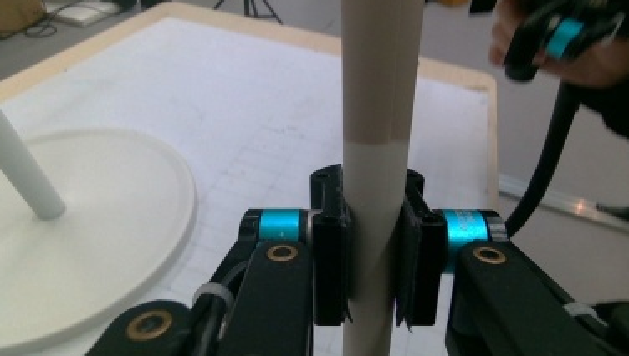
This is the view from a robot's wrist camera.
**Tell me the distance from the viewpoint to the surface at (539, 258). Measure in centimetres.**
106.2 cm.

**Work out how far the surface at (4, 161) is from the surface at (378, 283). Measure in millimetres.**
267 mm.

